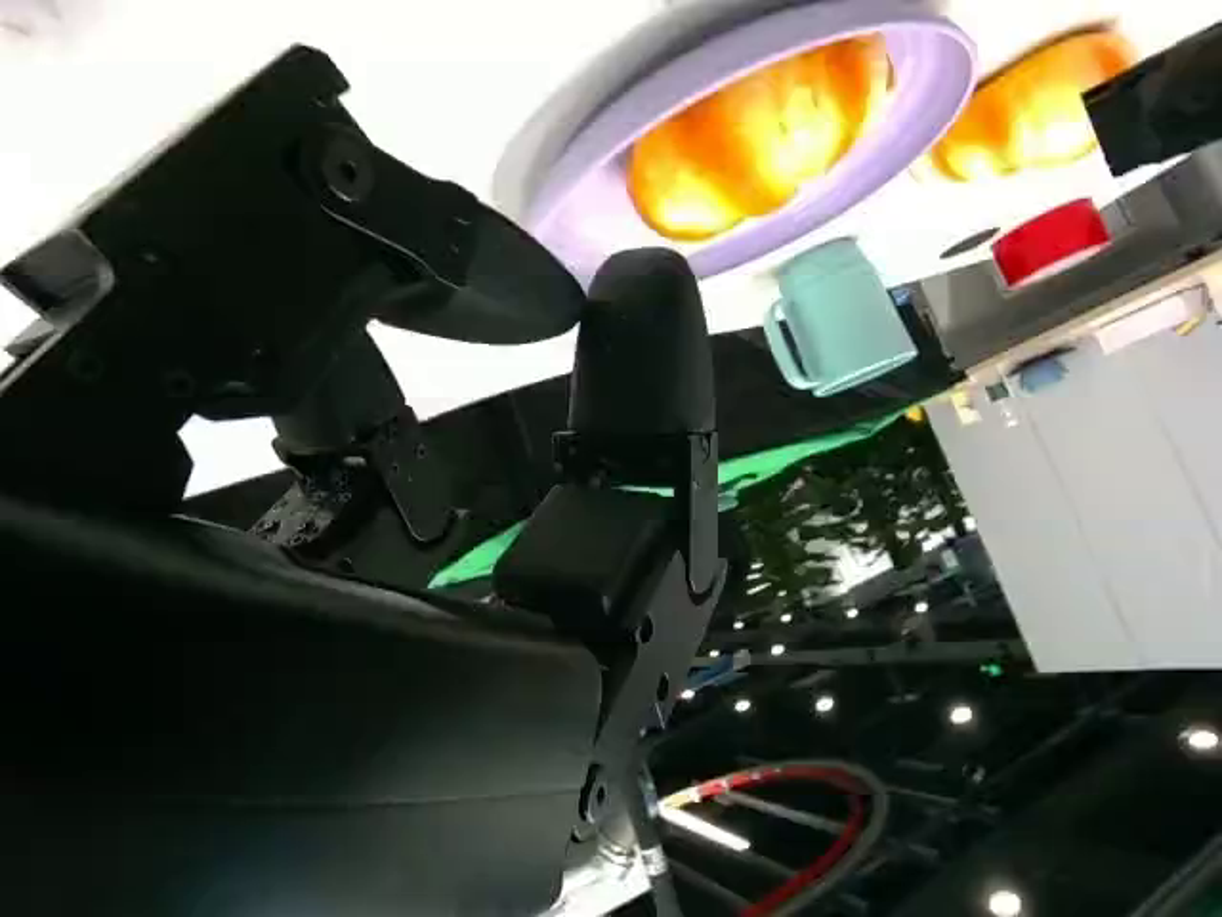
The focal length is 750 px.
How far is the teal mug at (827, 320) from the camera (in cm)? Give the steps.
Real span ≈ 9.2 cm
Edges: (769, 349), (888, 292)
Span in pixels = √((888 − 769)² + (349 − 292)²) = 132 px
Distance from the camera = focal length × real span / span in pixels = 750 × 9.2 / 132 = 52.3 cm
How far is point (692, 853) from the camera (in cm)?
479.5
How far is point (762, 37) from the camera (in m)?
0.223
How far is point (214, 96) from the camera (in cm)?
19.3
